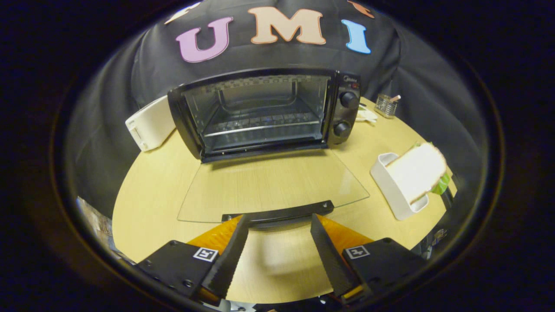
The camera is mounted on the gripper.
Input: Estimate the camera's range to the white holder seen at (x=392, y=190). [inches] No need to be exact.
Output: About 7 inches
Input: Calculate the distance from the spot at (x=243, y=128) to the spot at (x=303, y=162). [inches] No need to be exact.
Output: About 6 inches
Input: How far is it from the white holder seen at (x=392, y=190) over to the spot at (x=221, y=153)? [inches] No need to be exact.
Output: About 13 inches
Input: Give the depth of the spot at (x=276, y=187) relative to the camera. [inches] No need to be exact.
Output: About 9 inches
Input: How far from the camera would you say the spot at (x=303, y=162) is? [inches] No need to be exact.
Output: About 11 inches
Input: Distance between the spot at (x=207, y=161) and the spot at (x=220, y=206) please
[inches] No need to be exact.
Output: About 4 inches
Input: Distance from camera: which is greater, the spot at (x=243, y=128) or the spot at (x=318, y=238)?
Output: The spot at (x=243, y=128)
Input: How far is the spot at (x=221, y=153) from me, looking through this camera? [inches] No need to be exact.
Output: About 11 inches
